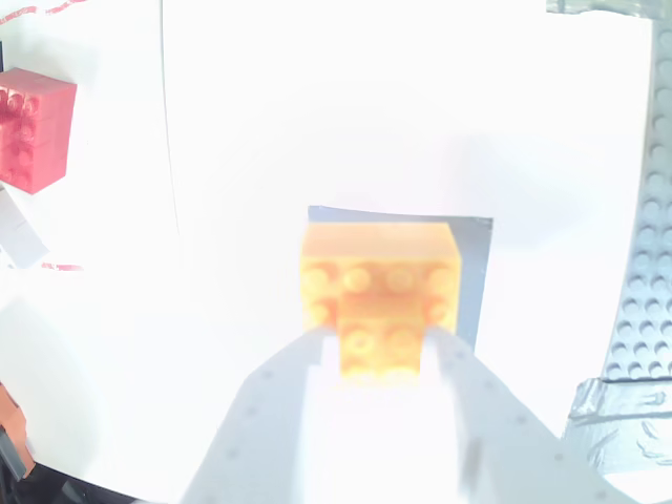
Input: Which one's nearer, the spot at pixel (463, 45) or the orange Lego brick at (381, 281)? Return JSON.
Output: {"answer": "orange Lego brick at (381, 281)"}
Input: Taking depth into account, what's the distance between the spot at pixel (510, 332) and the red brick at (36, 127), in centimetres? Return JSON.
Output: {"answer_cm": 15.6}
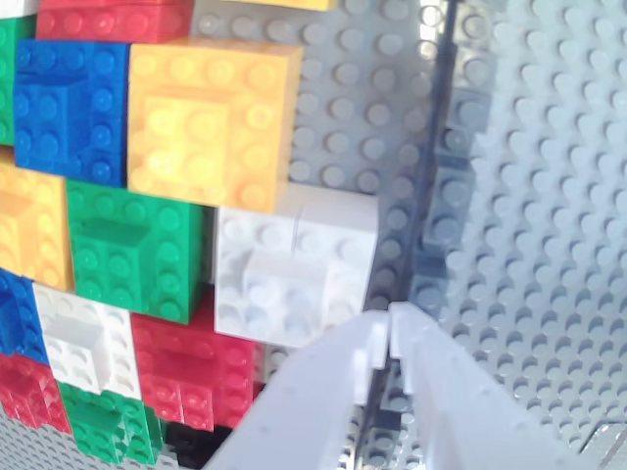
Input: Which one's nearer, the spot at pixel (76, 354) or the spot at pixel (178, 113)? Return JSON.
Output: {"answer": "spot at pixel (178, 113)"}
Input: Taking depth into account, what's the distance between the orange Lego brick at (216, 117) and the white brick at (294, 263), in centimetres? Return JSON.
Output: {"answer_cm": 3.5}
